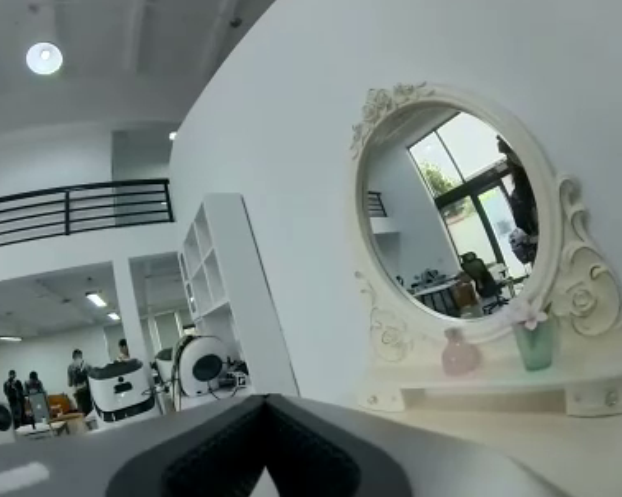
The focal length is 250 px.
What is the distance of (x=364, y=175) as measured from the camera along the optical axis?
75.5 centimetres

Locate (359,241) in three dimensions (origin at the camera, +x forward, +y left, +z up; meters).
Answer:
(0.769, -0.149, 0.023)

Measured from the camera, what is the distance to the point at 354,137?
0.723m

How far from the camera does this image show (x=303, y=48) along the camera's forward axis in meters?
0.851

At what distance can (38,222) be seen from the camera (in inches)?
86.81

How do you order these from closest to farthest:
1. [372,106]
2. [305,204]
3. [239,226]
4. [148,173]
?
[372,106] < [305,204] < [239,226] < [148,173]

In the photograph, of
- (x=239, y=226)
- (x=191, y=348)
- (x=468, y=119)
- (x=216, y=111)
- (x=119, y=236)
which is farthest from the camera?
(x=119, y=236)

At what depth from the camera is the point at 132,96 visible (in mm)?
3573

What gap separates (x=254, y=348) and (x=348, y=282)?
652 millimetres

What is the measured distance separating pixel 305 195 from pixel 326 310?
0.457 metres

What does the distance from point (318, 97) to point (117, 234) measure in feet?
10.749

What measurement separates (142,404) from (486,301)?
2.450 meters

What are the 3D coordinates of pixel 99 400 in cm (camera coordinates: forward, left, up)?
(137.9, 173.8, -127.2)

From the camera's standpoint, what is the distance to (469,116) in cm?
51.7

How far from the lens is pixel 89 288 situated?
10.468 feet

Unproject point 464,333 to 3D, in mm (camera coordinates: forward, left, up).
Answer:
(550, -380, -196)

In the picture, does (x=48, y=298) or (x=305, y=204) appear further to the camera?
(x=48, y=298)

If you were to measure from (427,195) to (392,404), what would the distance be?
1.827ft

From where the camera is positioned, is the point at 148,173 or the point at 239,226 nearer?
the point at 239,226

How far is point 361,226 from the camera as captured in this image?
76.6 centimetres

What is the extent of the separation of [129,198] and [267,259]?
10.663 ft

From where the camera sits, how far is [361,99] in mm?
694

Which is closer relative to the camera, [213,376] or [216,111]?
[213,376]
